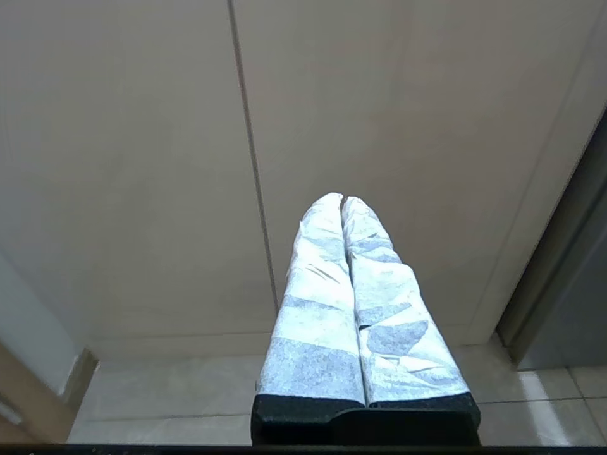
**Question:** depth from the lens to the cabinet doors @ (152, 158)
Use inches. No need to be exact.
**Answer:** 27 inches

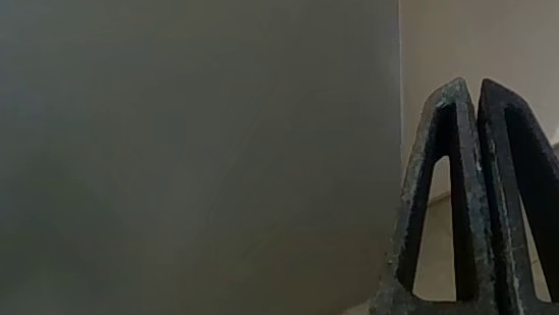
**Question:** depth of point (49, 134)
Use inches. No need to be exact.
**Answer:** 31 inches

